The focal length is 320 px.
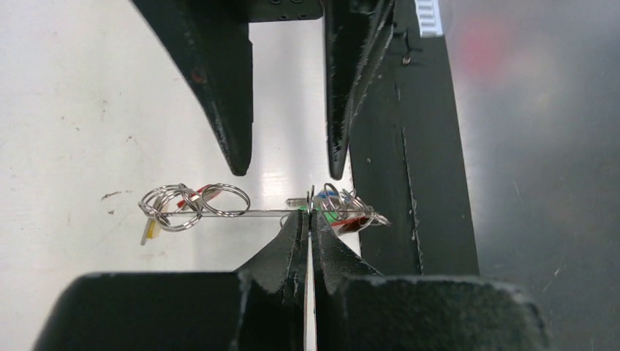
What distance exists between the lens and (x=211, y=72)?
12.2cm

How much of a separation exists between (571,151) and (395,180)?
222mm

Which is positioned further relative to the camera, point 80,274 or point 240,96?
point 80,274

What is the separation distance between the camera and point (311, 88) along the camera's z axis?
1.092 ft

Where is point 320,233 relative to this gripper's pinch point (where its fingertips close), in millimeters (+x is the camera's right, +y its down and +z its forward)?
(4, 0, -41)

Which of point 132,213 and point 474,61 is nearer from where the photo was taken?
point 132,213

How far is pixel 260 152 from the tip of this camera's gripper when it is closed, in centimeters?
18.3

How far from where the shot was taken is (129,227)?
29.4cm

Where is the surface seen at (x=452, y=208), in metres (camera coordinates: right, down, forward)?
(0.149, 0.032, 0.340)

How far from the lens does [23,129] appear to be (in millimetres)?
289

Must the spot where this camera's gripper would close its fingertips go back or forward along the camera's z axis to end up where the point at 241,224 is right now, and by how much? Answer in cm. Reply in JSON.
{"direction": "forward", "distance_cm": 15.9}

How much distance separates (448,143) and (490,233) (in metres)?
0.108

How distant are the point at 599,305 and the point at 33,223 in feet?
1.927

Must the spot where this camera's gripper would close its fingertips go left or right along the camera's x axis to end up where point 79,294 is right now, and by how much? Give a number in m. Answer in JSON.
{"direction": "left", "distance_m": 0.023}

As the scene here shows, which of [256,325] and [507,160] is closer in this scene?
[256,325]

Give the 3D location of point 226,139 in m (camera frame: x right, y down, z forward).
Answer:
(-0.039, -0.017, 0.139)

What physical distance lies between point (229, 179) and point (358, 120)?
147 mm

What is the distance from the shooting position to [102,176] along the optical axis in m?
0.295

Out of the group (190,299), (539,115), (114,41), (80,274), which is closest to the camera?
(190,299)

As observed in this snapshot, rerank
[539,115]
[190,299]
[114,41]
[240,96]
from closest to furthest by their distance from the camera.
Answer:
[190,299] → [240,96] → [114,41] → [539,115]

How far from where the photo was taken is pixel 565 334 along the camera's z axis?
34.4 centimetres

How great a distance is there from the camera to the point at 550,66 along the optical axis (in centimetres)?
37.7

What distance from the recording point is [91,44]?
305 mm

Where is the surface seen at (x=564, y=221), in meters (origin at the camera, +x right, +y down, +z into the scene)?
(0.285, 0.048, 0.359)

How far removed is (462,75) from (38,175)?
0.443 m

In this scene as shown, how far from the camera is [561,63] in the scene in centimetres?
38.0

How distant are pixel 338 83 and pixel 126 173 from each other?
265mm
